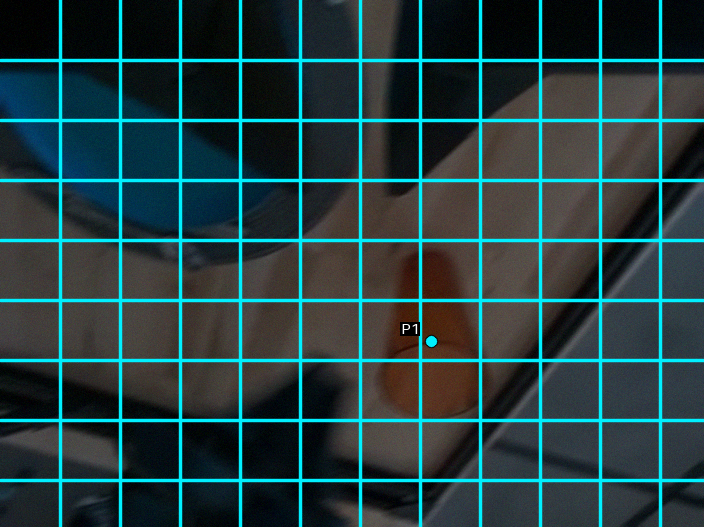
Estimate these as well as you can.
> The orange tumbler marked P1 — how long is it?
About 5.8 inches, I think.
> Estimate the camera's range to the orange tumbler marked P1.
It's about 15.4 inches away.
